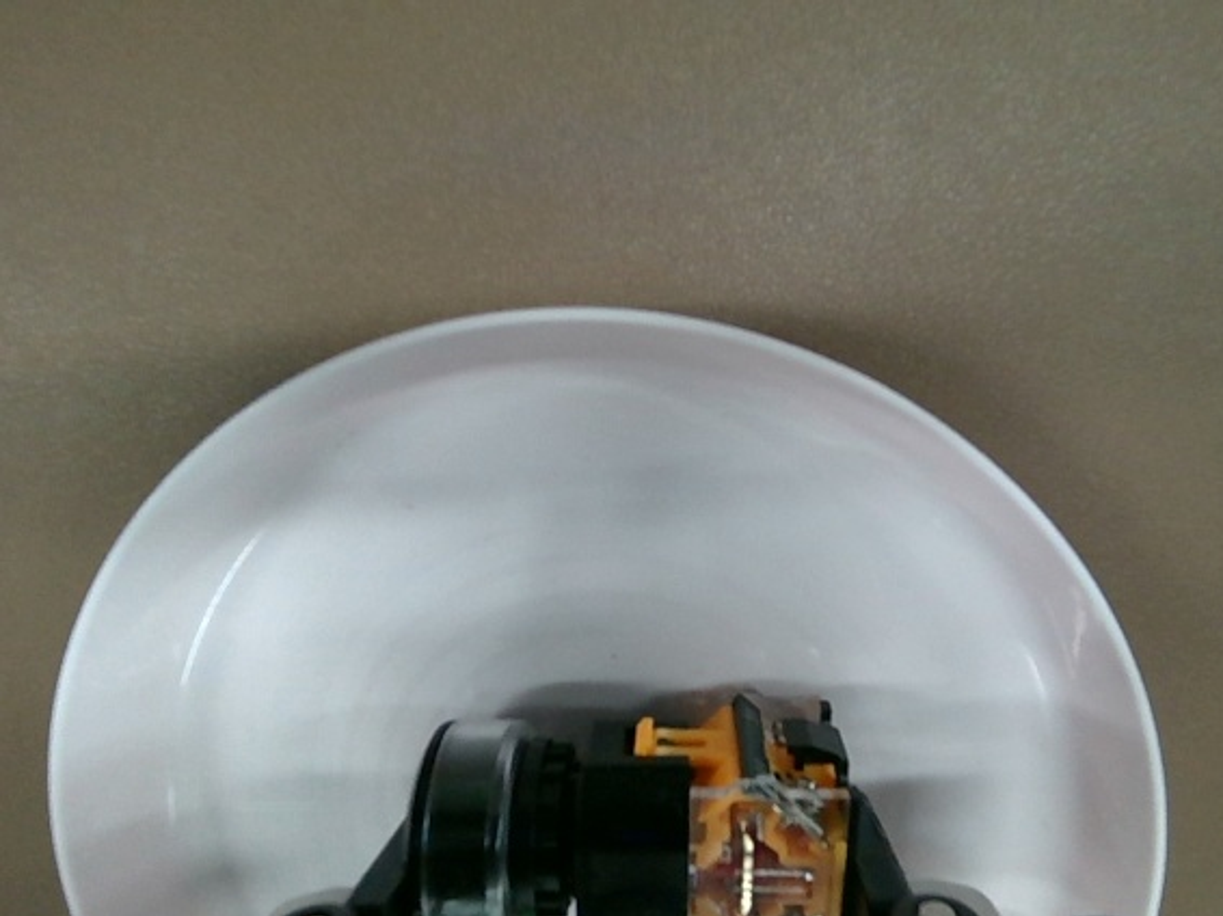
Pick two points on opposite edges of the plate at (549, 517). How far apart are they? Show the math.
True size: about 16.6 cm
Edge pixels: (71, 640), (1114, 618)
Size in the image = sqrt((1114 - 71)^2 + (640 - 618)^2) = 1043 px
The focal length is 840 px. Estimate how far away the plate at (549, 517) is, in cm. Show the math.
Distance = focal length * true size / size in the image = 840 * 16.6 / 1043 = 13.4 cm
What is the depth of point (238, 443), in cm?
12.7
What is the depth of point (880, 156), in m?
0.13
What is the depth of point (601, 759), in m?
0.13
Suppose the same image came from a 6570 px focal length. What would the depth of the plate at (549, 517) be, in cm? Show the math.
Distance = focal length * true size / size in the image = 6570 * 16.6 / 1043 = 104.6 cm
